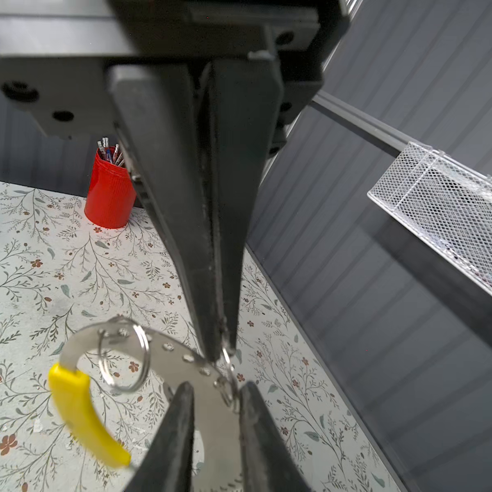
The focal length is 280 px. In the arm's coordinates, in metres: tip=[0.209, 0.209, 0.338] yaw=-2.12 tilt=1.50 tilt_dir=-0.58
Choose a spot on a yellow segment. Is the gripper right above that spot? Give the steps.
Yellow segment: pixel (70, 383)
Where the gripper would land: (215, 397)
Error right in the image ≈ -0.046 m
Error up in the image ≈ 0.015 m
Image right, in the arm's axes = (cos(yaw), sin(yaw)) = (cos(-2.12), sin(-2.12)) = (-0.522, -0.853)
Image up, in the arm's axes = (-sin(yaw), cos(yaw)) = (0.853, -0.522)
Move = error right × image right + error up × image up = -0.046 × (-0.522, -0.853) + 0.015 × (0.853, -0.522) = (0.037, 0.031) m
Goal = tip + move = (0.209, 0.209) + (0.037, 0.031) = (0.246, 0.240) m
Distance to move = √(0.037² + 0.031²) = 0.048 m
Lined up (within 0.02 m)? 0.048 ≥ 0.02, so no
